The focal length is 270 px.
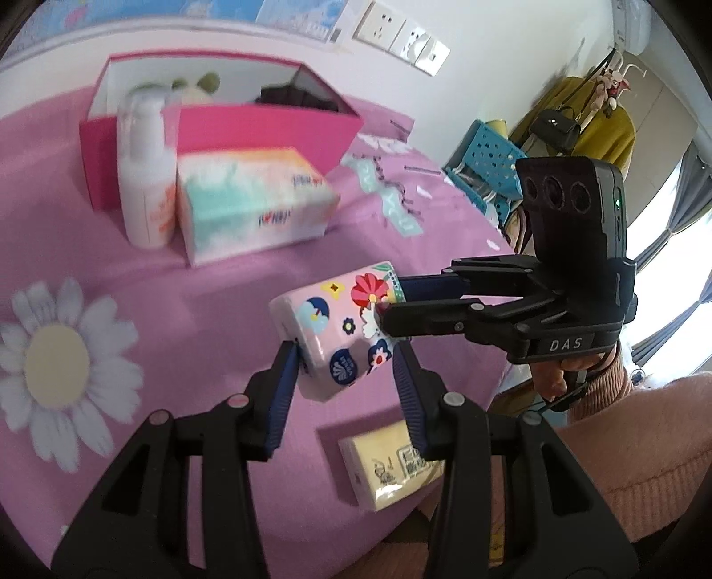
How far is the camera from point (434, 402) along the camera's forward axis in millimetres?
74

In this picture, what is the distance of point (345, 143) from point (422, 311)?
0.238m

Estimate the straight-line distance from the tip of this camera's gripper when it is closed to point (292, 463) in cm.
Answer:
8.3

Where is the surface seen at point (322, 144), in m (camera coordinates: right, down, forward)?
(-0.024, -0.146, 0.266)

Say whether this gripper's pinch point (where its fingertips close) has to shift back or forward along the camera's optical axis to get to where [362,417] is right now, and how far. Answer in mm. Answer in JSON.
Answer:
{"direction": "forward", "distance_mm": 46}

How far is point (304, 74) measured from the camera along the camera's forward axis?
0.308 meters

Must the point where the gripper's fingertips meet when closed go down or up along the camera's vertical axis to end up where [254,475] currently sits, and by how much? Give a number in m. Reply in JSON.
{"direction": "down", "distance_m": 0.078}

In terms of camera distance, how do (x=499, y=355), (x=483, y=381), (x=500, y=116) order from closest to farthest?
1. (x=483, y=381)
2. (x=499, y=355)
3. (x=500, y=116)

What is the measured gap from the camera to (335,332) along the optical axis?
0.108m

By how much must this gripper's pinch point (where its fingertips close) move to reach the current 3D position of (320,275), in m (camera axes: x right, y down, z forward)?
(-0.021, -0.040, 0.103)

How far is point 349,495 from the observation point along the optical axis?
0.454 ft

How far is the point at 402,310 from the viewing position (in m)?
0.123

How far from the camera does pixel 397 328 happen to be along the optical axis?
0.414 ft

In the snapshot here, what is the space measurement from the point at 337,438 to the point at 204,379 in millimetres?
94

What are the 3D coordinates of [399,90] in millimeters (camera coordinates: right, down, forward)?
(118, -417, 487)

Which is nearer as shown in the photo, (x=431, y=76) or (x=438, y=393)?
(x=438, y=393)

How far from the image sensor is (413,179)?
43.9 cm

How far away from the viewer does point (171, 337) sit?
14.9cm

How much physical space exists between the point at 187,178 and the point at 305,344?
146mm

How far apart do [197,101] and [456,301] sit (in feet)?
1.041

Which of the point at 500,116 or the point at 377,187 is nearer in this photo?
the point at 377,187

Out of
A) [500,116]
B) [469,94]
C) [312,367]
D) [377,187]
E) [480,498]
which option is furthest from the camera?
[500,116]

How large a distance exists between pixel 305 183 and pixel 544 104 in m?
1.230

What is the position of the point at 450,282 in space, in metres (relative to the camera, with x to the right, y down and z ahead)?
(0.063, 0.001, 0.156)

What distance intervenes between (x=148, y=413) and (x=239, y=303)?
0.333 ft

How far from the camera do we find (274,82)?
0.311 metres

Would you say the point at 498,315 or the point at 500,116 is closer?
the point at 498,315
